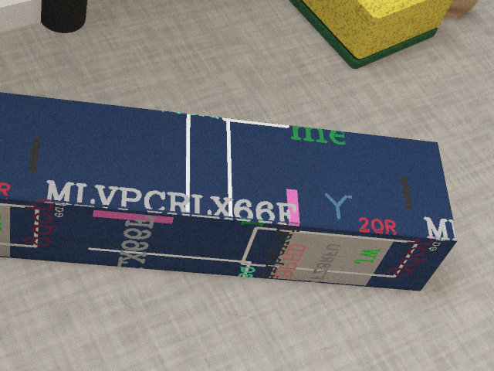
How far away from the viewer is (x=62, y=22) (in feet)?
1.28

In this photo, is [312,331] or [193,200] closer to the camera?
[193,200]

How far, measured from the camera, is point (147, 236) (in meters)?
0.32

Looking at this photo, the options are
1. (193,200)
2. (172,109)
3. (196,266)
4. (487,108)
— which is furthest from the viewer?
(487,108)

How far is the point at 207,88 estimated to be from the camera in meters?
0.40

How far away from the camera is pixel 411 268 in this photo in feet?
1.12

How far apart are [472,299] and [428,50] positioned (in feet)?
0.46

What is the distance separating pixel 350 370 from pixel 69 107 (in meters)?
0.14

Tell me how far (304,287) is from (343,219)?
40mm

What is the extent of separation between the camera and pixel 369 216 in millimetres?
322

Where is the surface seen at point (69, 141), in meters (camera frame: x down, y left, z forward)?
(-0.015, 0.062, 0.314)

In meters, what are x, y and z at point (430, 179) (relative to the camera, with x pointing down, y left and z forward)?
(-0.002, -0.070, 0.339)

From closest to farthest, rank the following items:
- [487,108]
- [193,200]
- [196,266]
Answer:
1. [193,200]
2. [196,266]
3. [487,108]

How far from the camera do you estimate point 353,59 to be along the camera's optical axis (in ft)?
1.37

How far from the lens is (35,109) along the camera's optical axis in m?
0.32

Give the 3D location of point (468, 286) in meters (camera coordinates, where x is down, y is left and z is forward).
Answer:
(0.041, -0.090, 0.362)

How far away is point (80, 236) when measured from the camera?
0.32m

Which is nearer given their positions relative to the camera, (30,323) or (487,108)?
(30,323)

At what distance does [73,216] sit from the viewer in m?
0.30

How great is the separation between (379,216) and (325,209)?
20 millimetres

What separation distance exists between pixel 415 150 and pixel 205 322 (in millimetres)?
105

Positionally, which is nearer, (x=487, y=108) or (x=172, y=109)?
(x=172, y=109)

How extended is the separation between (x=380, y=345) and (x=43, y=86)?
0.17 m
